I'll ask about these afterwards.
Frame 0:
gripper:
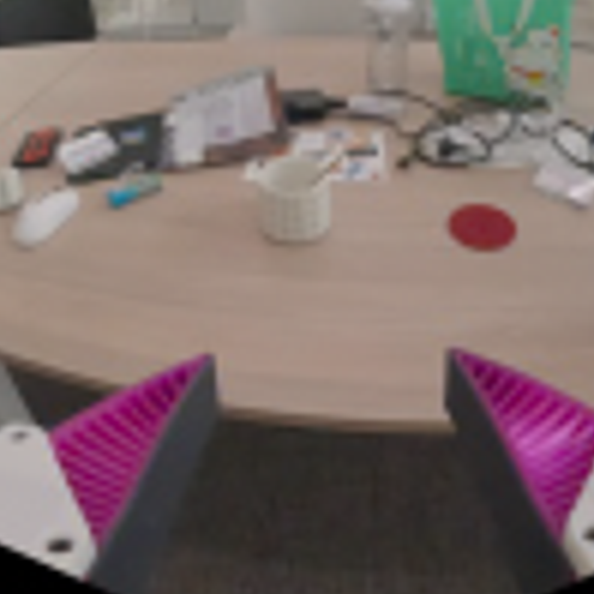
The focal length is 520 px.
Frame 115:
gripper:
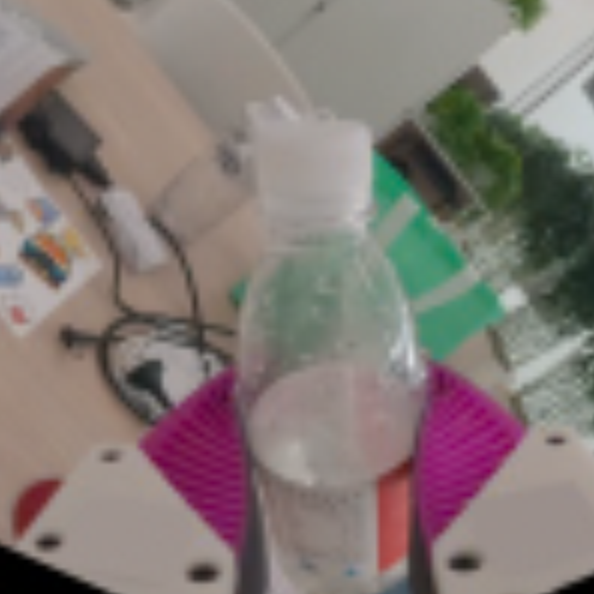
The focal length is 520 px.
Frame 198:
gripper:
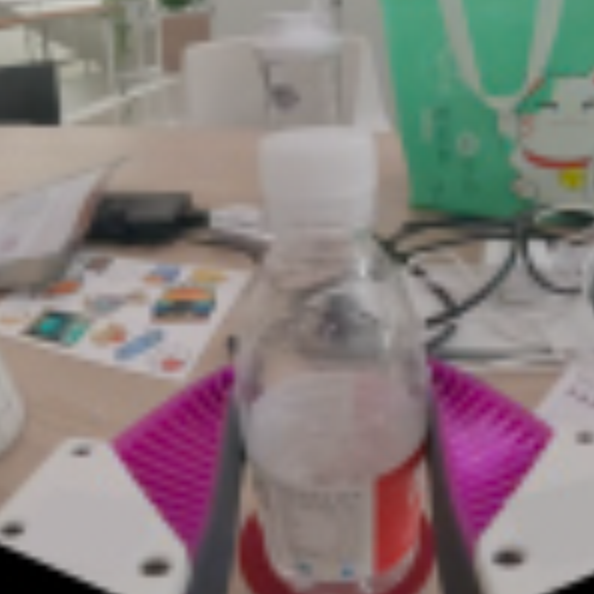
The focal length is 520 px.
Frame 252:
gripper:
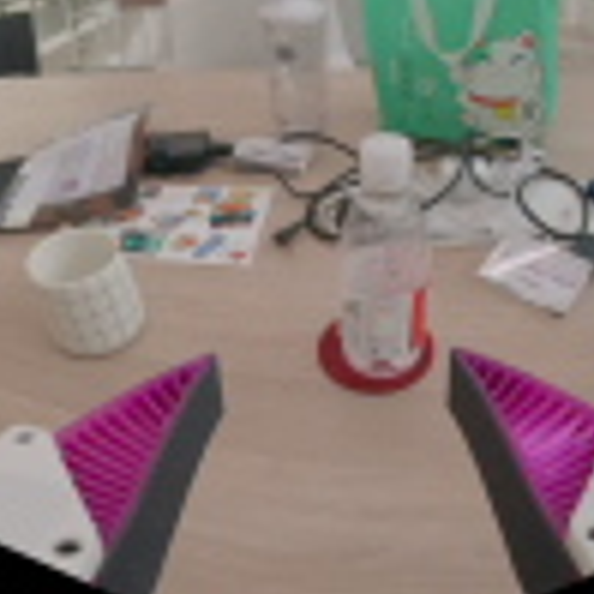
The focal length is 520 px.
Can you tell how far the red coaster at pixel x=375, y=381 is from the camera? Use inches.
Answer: 14.8 inches
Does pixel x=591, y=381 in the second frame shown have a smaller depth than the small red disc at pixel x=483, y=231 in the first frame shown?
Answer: No
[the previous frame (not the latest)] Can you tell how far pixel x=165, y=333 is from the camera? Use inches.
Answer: 15.0 inches
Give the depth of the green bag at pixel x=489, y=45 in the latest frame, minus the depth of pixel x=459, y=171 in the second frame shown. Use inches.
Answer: -85.4 inches
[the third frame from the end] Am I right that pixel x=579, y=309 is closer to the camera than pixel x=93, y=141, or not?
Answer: No
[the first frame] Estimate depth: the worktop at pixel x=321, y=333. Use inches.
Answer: 21.2 inches
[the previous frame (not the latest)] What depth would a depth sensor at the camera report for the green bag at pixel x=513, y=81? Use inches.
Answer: 16.2 inches
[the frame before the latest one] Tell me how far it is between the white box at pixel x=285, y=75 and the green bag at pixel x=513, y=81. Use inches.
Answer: 8.5 inches
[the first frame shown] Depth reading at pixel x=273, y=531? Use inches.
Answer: 51.3 inches
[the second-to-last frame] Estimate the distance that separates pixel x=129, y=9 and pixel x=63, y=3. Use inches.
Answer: 58.7 inches
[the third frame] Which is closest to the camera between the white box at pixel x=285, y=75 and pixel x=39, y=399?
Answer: Pixel x=39, y=399
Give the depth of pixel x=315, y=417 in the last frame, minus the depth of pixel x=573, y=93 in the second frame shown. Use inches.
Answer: -211.0 inches
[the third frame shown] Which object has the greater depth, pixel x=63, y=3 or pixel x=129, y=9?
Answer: Pixel x=63, y=3
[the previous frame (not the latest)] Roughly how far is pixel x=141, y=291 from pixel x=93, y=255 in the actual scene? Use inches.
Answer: 3.9 inches
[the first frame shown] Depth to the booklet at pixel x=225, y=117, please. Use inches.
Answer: 32.8 inches
